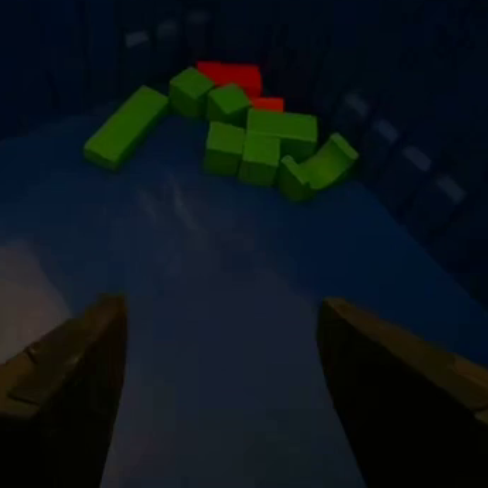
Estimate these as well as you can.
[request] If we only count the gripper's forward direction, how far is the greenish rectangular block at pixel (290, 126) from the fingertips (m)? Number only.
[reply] 0.302
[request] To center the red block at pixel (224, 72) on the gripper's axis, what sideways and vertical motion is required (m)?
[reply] 0.034 to the right and 0.048 up
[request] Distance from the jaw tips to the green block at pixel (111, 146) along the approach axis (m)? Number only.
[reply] 0.283
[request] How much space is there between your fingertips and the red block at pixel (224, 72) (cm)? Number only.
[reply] 36.8
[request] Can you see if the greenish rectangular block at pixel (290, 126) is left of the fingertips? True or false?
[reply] False.
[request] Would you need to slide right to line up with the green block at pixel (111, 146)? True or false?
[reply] False.
